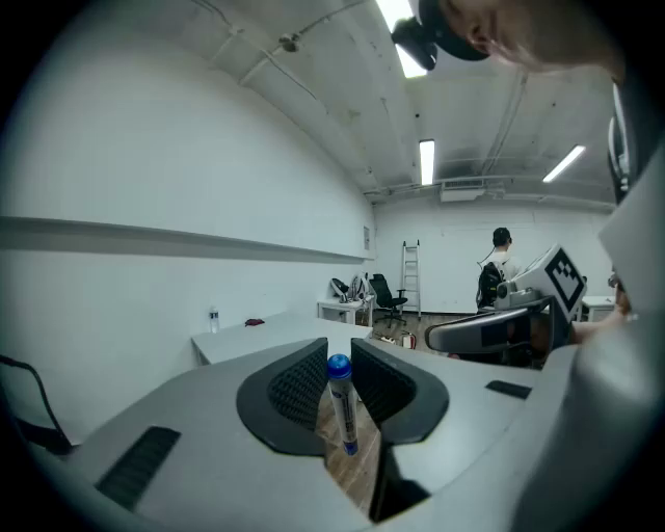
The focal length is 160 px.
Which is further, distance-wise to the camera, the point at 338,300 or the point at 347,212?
the point at 347,212

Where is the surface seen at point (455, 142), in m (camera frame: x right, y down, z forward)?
(1.870, -1.881, 1.666)

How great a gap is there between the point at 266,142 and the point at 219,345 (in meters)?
1.662

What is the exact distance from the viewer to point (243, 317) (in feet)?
3.874

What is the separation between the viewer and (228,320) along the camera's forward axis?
1.058m

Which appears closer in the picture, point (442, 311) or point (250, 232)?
point (250, 232)

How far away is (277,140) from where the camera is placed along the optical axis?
1268 mm

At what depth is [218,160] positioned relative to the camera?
82.2 cm

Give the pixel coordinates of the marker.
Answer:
(342, 407)

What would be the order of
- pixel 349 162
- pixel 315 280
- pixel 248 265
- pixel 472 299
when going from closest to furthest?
pixel 248 265 → pixel 315 280 → pixel 349 162 → pixel 472 299

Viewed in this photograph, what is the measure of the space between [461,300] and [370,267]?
2417 mm

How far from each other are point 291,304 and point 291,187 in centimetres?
125.1

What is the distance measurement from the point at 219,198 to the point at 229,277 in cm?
58.8

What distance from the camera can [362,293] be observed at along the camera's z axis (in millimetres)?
2165

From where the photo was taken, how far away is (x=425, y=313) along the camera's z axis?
136.50 inches

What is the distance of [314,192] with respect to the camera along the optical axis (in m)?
1.818

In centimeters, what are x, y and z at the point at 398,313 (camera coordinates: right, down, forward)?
(161.5, 120.0, 365.0)

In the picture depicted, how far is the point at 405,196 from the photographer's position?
3713mm
